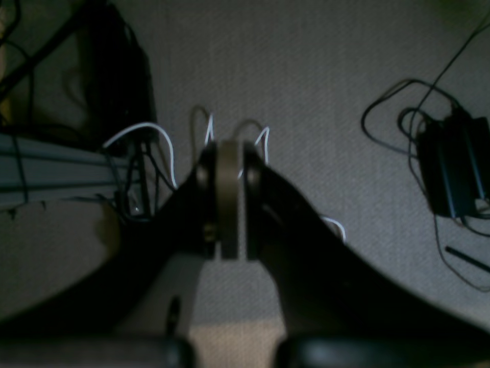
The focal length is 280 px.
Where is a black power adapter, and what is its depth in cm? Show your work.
Location: (456, 151)
Endpoints: (447, 117), (471, 214)
Size in the image = √((471 - 447)² + (214 - 117)²) = 100 px
Actual size ≈ 25.7 cm
Depth = focal length × actual size / size in the image = 280 × 25.7 / 100 = 72.0 cm
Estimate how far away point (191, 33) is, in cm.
66.3
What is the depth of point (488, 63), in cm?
72.9
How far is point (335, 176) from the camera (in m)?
0.708
